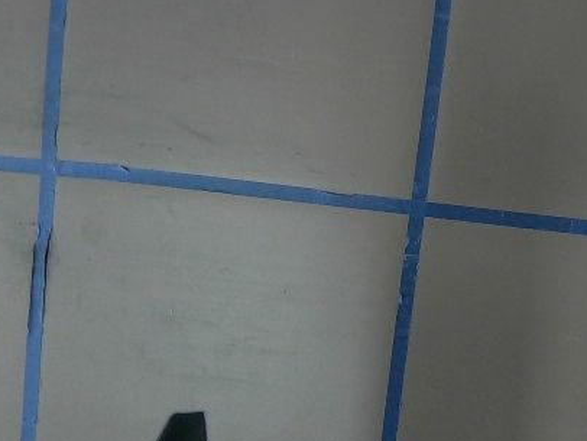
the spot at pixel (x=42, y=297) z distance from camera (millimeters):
460
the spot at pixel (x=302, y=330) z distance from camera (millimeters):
441
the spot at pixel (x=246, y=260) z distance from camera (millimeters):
439
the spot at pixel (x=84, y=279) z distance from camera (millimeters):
454
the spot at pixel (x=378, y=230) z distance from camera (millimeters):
425
